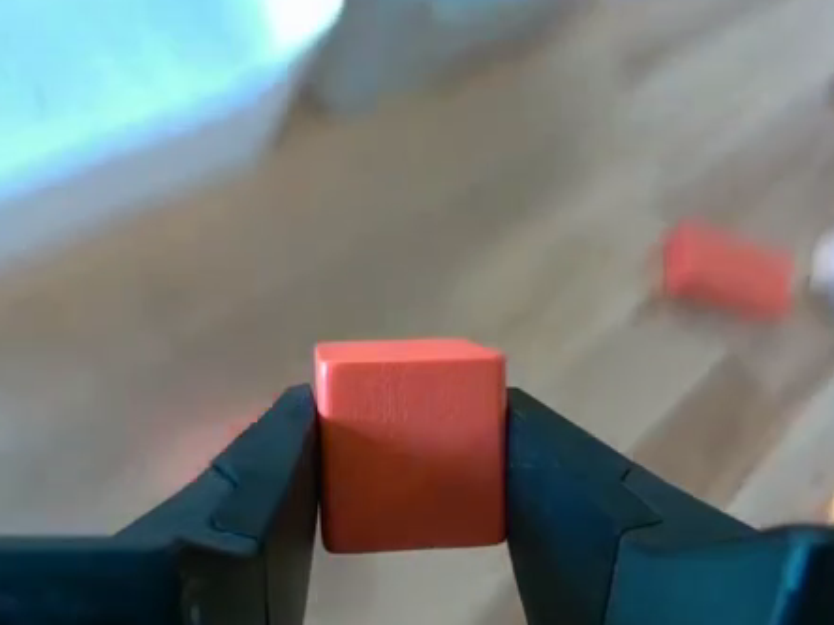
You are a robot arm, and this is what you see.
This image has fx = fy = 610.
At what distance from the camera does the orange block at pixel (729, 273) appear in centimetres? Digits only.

28.1

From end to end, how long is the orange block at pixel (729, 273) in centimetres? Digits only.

6.3

